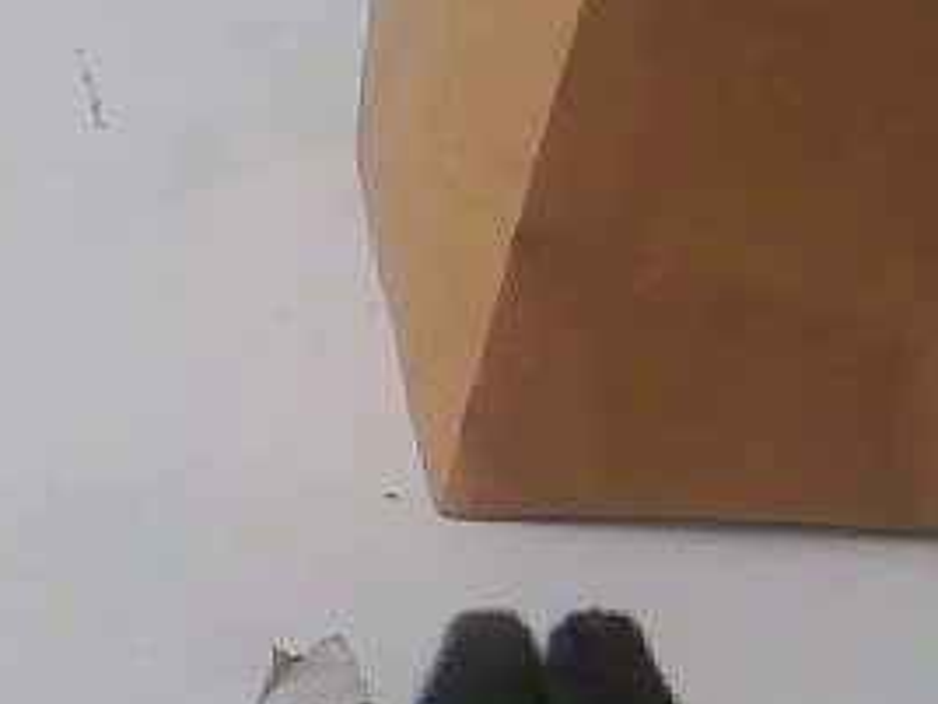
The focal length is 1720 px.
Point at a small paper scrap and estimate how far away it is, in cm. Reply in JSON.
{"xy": [316, 684], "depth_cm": 33.3}
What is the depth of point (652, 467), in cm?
37.5
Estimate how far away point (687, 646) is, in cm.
36.0
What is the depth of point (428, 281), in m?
0.39
